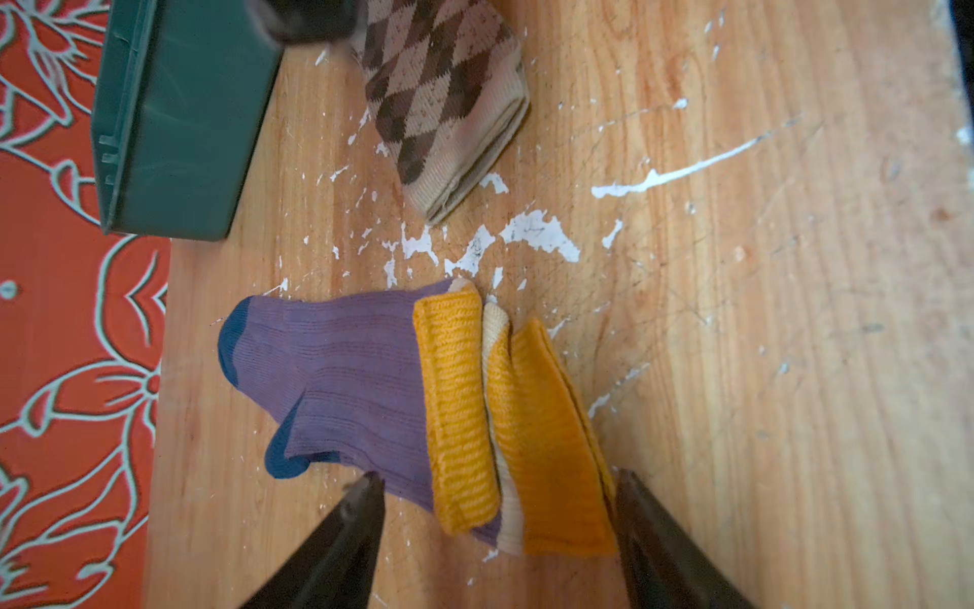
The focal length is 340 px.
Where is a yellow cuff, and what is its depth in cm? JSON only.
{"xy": [462, 402], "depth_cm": 12.5}
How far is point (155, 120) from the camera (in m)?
0.271
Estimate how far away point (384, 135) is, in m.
0.191
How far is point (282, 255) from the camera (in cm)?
28.1
